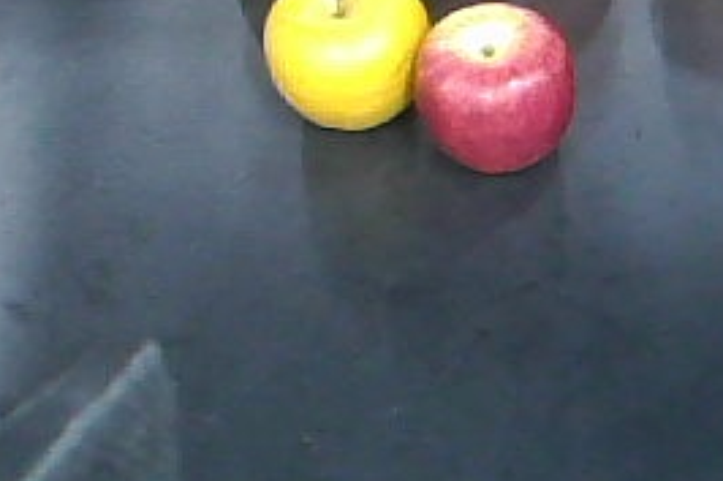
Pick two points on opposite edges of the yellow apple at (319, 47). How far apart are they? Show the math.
Physical size ~ 7.2 cm
Edges: (265, 47), (417, 47)
Apparent size = 417 - 265 = 152 px
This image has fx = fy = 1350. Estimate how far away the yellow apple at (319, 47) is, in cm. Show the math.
Distance from the camera = focal length * physical size / apparent size = 1350 * 7.2 / 152 = 63.9 cm
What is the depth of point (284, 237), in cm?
62.3
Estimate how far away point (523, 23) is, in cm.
62.1
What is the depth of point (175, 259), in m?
0.617
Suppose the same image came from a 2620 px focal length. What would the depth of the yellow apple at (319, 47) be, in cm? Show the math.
Distance from the camera = focal length * physical size / apparent size = 2620 * 7.2 / 152 = 124.1 cm
